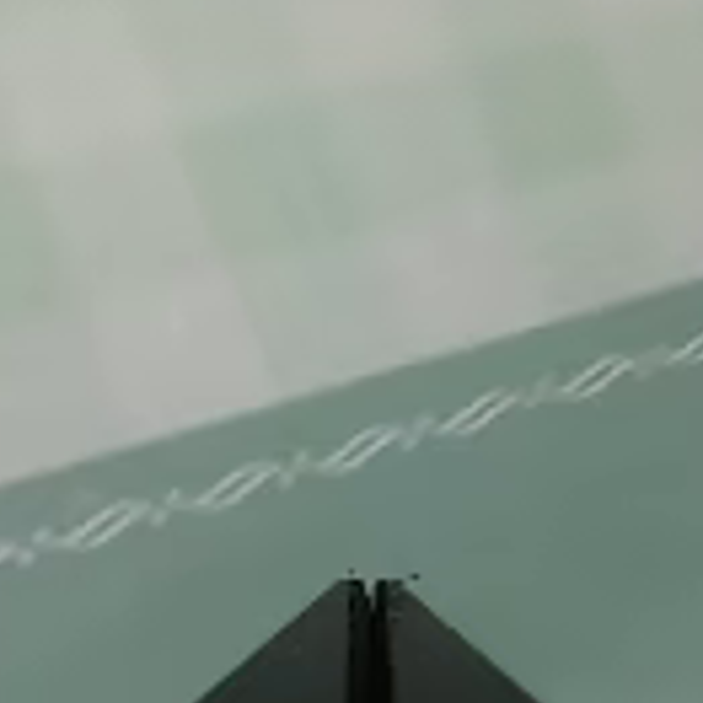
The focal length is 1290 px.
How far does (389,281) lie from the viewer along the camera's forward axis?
1.166ft

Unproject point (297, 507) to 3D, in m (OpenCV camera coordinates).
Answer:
(-0.014, 0.042, 0.347)

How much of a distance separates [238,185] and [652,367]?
12.8cm

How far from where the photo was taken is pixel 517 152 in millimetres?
366

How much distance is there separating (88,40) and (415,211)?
0.319ft

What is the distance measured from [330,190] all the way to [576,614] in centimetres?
13.7

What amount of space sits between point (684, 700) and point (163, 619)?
151mm

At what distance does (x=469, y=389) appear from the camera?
1.174ft

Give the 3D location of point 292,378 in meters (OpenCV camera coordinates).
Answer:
(-0.016, 0.007, 0.348)

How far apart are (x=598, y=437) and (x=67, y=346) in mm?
149

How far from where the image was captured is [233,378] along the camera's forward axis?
34.5cm

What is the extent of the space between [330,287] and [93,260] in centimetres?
6.3

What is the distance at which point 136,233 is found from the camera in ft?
1.12

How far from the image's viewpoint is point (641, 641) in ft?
1.19

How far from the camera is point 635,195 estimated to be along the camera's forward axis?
0.37 m

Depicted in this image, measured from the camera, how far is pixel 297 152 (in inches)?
13.90

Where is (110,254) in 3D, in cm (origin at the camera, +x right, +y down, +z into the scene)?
(-6.3, -2.5, 34.1)

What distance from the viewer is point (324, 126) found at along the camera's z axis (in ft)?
1.17
